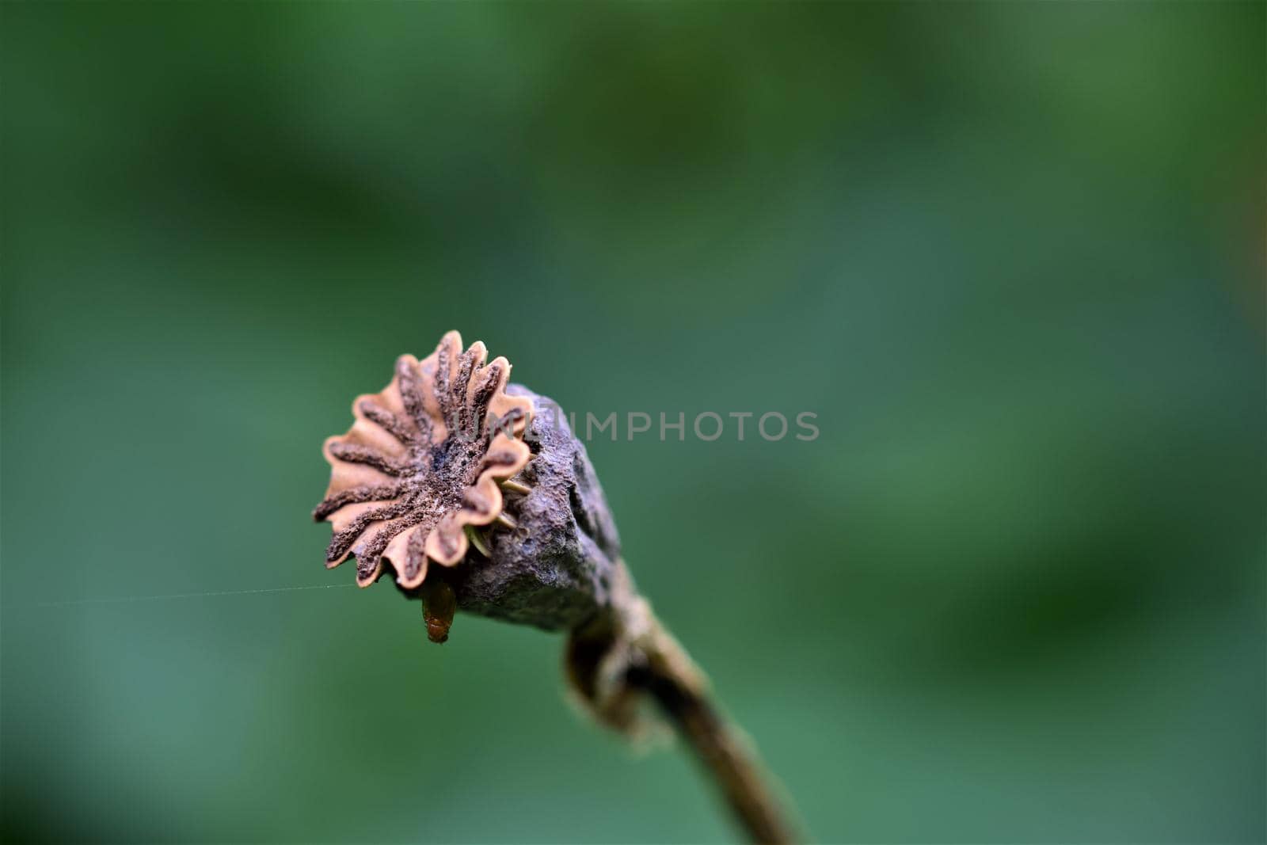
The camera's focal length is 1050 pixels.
Camera-to-dried poppy seed capsule range? Report lengths in centimetres. 6.9 cm
